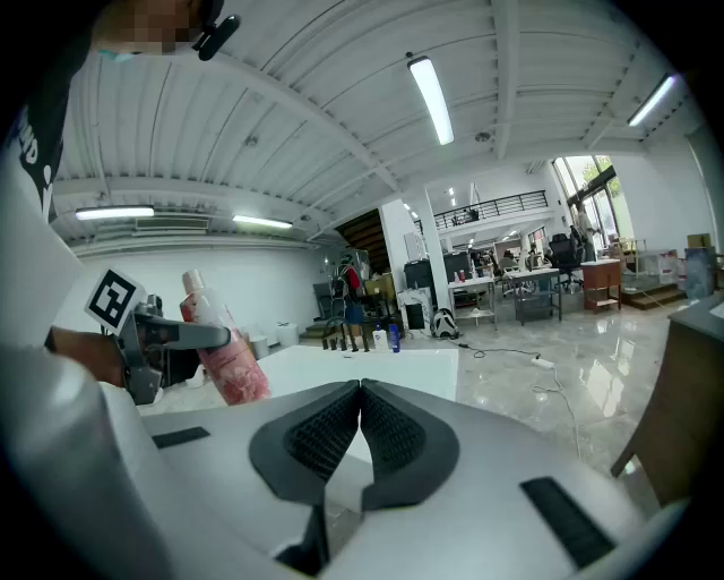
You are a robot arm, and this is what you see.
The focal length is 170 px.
Which one is more in the foreground, the point at column 384, row 253 or the point at column 348, row 141? Answer in a sentence.
Answer:
The closer one is the point at column 348, row 141.
Next, the distance between the bottle @ column 227, row 346 and the point at column 371, row 212. Answer in centimetres. Tell me briefly.
Answer:
Straight line: 415 cm.
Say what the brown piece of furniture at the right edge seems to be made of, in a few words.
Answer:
It looks like wood.
Is the camera more than 620 cm away from the point at column 388, row 199?
Answer:
No
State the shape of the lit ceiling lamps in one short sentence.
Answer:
They are long, narrow bars.
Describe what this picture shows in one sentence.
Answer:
A wide-angle view from a gripper shows a white table in a bright workshop-like room, with a second gripper on the left holding a pink bottle and desks and chairs in the background.
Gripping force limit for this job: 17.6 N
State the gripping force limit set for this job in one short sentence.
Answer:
The gripping force limit is 17.6 N.
Which of these is closer to the viewer: the bottle @ column 227, row 346 or the point at column 466, row 393? Answer in a sentence.
Answer:
That's the bottle @ column 227, row 346.
